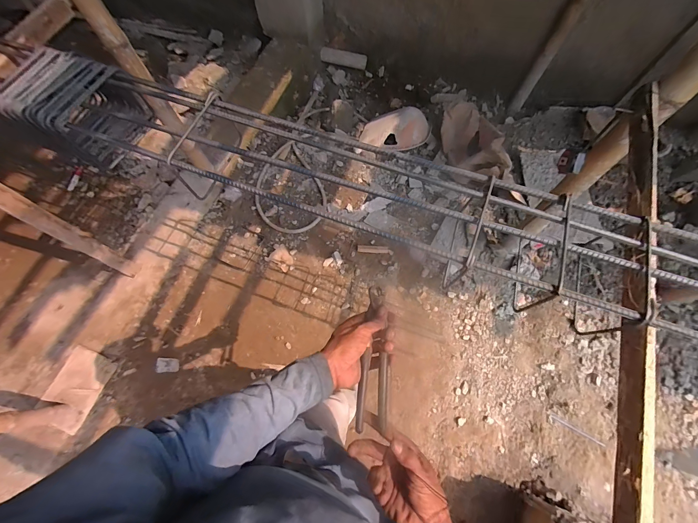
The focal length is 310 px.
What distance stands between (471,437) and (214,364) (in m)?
1.09

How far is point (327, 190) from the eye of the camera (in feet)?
5.50

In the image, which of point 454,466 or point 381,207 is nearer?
point 454,466

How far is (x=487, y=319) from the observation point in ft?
4.50

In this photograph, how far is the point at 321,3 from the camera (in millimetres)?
2054

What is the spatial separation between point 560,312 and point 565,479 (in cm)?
61.5

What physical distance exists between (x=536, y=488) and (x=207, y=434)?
124.1 cm

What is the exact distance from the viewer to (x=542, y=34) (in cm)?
181.5

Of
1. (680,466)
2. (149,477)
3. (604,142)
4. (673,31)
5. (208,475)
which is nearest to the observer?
(149,477)

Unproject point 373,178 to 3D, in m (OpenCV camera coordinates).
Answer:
(0.136, -0.464, 1.735)

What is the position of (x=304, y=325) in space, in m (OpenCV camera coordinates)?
(-0.202, 0.287, 1.400)

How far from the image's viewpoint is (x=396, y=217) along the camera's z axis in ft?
5.39

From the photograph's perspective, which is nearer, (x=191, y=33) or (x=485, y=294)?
(x=485, y=294)

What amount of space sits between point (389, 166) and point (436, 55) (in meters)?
1.05

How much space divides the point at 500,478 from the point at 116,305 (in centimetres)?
171.9

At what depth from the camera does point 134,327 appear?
54.33 inches

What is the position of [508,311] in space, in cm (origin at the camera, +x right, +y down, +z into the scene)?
(70.0, 22.0, 136.7)

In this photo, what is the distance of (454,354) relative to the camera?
1322 millimetres

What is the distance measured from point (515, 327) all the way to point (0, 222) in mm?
2524

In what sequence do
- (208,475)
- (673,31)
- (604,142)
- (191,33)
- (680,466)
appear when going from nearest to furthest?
(208,475) → (604,142) → (680,466) → (673,31) → (191,33)

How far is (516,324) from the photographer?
1348 millimetres

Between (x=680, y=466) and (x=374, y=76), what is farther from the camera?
(x=374, y=76)

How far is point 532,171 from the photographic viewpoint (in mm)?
1698
